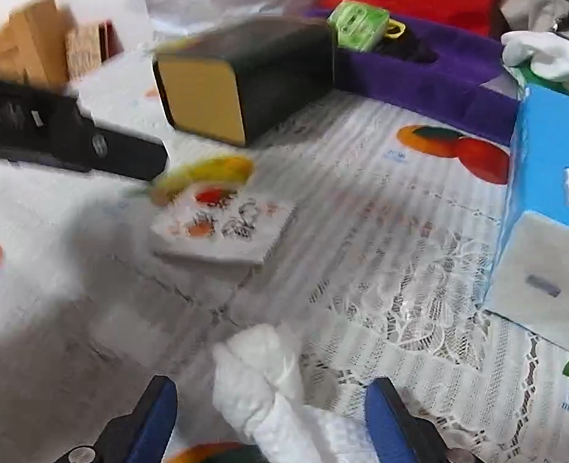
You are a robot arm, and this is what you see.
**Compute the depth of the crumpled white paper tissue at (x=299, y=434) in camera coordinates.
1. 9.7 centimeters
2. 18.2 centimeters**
1.

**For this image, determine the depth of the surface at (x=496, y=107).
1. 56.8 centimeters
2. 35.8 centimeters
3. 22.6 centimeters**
3.

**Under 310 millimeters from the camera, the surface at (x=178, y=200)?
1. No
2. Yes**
2.

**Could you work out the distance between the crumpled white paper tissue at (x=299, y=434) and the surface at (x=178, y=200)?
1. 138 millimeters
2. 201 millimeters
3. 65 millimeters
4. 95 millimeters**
1.

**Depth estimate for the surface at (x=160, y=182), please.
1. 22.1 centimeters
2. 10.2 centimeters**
1.

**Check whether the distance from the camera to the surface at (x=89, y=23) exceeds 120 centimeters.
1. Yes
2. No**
2.

